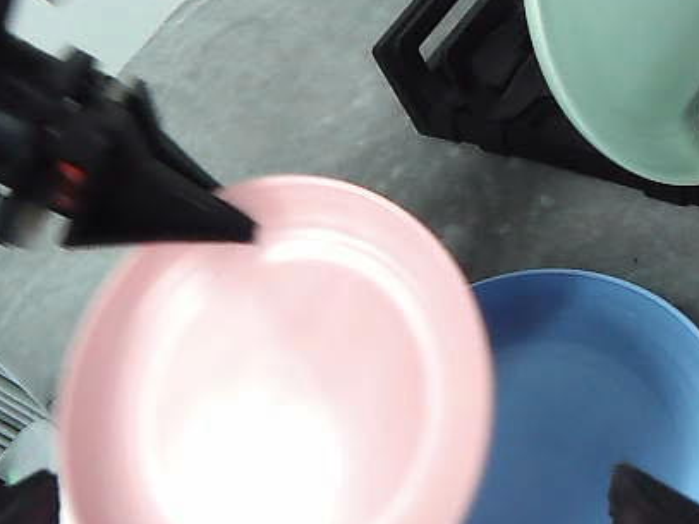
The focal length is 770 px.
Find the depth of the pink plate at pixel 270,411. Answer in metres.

0.33

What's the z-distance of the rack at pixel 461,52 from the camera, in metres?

0.50

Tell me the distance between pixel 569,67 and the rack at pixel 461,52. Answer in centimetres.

15

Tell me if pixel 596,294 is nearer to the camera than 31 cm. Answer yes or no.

No

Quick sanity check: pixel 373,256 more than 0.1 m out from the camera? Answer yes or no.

Yes

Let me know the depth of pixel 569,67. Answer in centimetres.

35

